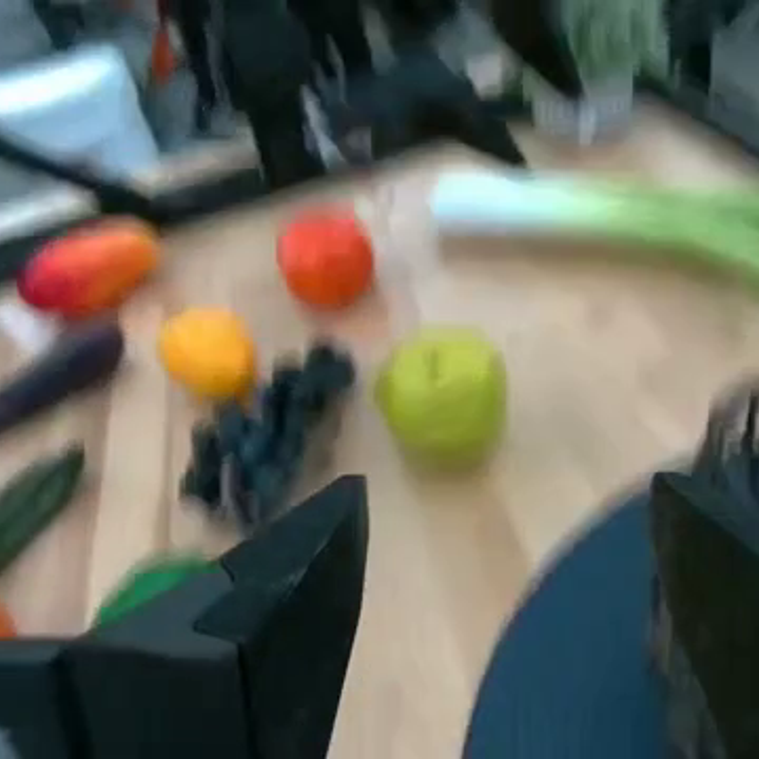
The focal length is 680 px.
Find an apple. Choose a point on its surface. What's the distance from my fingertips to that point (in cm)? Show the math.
Where the fingertips would meet: pixel (507, 499), depth: about 10.9 cm
Apple: pixel (441, 388), depth: about 35.6 cm
Ahead = object depth - fingertip depth = 35.6 - 10.9 = 24.7 cm
Right of the fingertips: about -1.0 cm
Down from the fingertips: about -1.6 cm
Straight-line distance = sqrt(ahead^2 + right^2 + down^2) = sqrt(24.7^2 + (-1.0)^2 + (-1.6)^2) = 24.8 cm
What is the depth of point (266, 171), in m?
0.662
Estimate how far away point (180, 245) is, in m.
0.638
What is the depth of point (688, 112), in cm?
61.5
